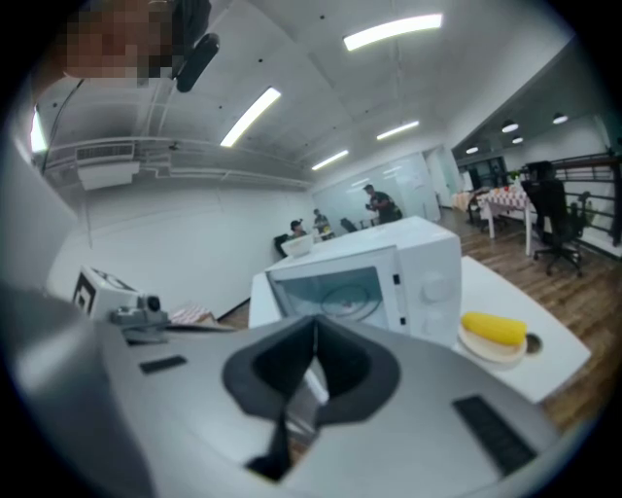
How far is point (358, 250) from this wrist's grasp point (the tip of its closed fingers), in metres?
0.202

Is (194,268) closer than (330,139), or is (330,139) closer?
(194,268)

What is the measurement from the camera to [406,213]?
169.44 inches

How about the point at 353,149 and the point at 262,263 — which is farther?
the point at 353,149

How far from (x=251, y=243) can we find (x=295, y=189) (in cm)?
305.8

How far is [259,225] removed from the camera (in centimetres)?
365.3

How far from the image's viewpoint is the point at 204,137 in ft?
7.317

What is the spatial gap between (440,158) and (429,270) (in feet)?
17.897

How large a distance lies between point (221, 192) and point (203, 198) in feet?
1.563

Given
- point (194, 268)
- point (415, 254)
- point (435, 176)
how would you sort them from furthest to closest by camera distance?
point (435, 176) > point (194, 268) > point (415, 254)

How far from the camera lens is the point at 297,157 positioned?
475.8 cm

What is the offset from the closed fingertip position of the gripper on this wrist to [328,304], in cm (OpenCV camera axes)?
(5.9, 16.5, 39.2)

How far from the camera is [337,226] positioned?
18.466ft

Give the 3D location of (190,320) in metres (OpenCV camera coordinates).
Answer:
(-0.944, 0.585, 0.844)

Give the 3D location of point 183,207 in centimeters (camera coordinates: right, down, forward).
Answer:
(-251.5, -69.7, 220.2)

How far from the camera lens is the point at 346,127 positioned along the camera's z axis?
3.779m

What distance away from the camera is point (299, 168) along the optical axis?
5.364m

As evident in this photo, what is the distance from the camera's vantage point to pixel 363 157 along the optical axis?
4.628 meters

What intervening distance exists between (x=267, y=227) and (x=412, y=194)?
459.2 cm

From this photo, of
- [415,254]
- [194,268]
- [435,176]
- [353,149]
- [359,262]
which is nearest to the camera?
[415,254]

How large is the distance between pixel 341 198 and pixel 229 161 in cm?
390.0

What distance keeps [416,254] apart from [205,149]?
3.844 m

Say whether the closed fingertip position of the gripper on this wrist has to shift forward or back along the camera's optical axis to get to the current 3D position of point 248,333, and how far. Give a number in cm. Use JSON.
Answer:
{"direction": "back", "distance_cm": 4.1}

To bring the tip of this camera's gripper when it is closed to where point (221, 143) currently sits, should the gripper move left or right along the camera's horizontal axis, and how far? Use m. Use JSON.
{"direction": "left", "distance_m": 1.462}

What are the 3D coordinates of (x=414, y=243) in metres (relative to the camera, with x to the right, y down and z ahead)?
(0.154, -0.001, 0.200)

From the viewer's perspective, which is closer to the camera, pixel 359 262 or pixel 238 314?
pixel 359 262

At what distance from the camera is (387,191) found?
448.1cm
